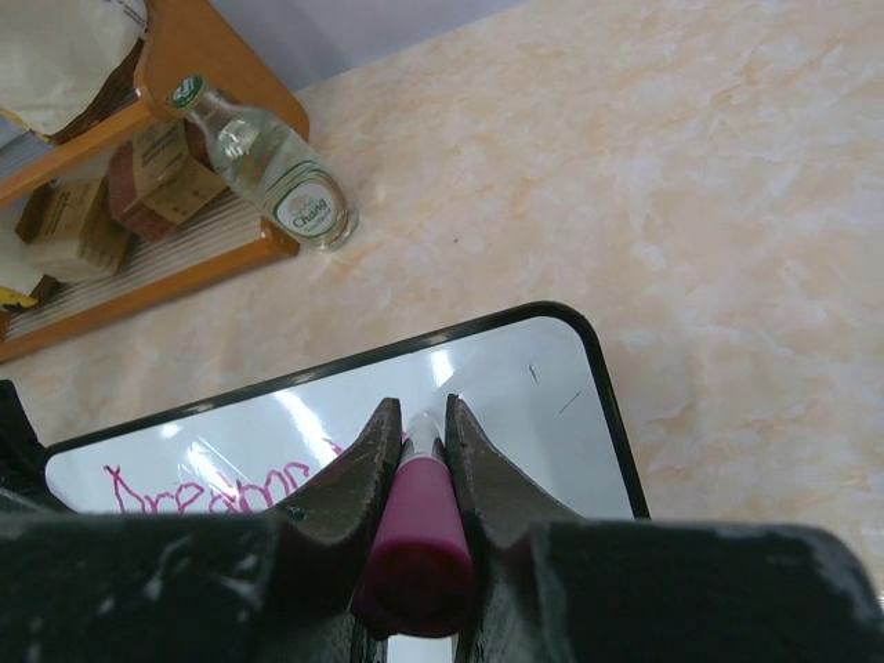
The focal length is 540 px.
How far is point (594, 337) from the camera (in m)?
0.199
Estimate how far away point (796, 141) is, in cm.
32.7
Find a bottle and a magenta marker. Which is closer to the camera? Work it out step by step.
Bottle: pixel (265, 162), depth ≈ 39.3 cm
Magenta marker: pixel (416, 590), depth ≈ 7.1 cm
Depths: 7.1 < 39.3
Closer to the camera: magenta marker
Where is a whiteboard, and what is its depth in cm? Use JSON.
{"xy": [231, 452], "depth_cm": 25.2}
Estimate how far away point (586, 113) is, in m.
0.408
